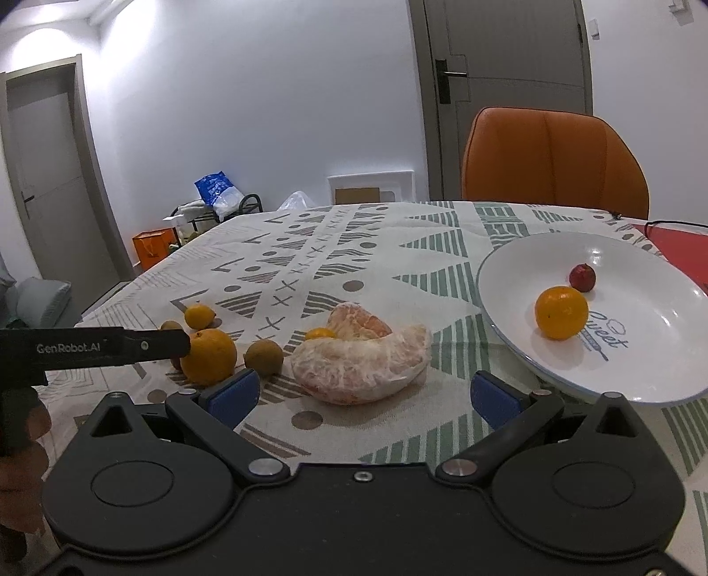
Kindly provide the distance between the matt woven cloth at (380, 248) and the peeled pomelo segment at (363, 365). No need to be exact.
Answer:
around 20 centimeters
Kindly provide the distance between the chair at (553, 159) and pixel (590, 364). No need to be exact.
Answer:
around 65 centimeters
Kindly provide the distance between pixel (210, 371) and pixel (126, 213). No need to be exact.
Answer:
around 282 centimeters
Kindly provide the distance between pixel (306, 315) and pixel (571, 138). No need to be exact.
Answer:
around 73 centimeters
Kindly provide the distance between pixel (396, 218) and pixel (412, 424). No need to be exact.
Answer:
around 32 centimeters
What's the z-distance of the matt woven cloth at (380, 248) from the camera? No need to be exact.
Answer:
around 37 centimeters
